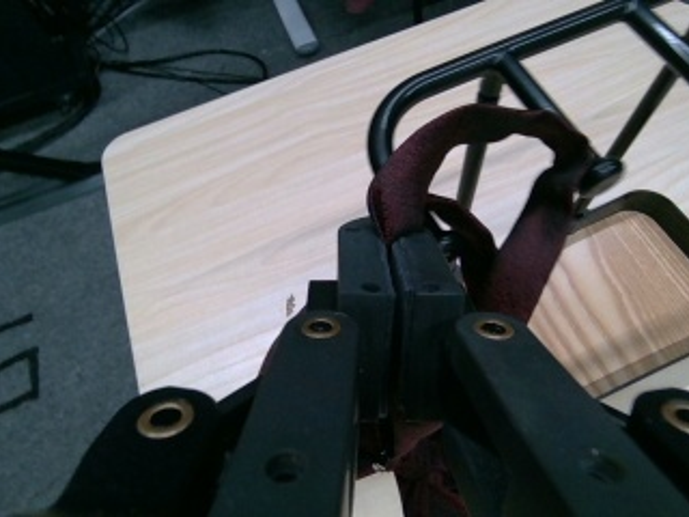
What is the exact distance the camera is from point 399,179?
0.349ft

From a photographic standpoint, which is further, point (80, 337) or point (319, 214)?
point (80, 337)

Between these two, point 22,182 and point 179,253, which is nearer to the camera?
point 179,253

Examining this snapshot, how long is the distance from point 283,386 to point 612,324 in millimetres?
273

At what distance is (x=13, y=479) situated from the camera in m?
0.932

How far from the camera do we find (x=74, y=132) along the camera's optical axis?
1383 millimetres

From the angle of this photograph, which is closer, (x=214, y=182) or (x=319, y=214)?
(x=319, y=214)

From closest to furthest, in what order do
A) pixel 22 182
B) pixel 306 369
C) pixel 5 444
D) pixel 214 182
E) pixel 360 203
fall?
1. pixel 306 369
2. pixel 360 203
3. pixel 214 182
4. pixel 5 444
5. pixel 22 182

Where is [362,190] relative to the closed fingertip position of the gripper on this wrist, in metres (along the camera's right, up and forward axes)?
(0.003, 0.054, 0.246)

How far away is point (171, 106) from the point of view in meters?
1.380

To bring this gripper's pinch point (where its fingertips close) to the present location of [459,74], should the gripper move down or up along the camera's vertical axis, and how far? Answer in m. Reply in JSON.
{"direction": "up", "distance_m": 0.054}

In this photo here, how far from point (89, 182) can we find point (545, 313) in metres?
1.314

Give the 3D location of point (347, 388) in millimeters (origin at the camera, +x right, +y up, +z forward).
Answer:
(0, -18, 63)

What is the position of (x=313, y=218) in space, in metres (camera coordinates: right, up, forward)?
(-0.023, 0.030, 0.351)

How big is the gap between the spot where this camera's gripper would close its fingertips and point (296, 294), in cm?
21.8

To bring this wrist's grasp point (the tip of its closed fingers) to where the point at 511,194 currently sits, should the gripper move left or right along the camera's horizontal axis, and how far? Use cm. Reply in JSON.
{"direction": "right", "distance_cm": 11.0}

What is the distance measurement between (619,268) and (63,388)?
1.095 m

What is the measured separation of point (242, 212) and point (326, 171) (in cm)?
7.3

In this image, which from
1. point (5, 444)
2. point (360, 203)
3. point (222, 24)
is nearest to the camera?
point (360, 203)

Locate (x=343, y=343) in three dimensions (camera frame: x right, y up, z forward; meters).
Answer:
(0.000, -0.013, 0.073)

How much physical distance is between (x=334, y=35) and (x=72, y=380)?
1.148 m

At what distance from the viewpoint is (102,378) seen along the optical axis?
1005 mm

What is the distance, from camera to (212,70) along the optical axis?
1424 millimetres

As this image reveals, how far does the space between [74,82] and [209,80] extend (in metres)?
0.401

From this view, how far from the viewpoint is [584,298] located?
286 millimetres

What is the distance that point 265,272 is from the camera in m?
0.335

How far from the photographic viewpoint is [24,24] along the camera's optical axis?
1.226 m
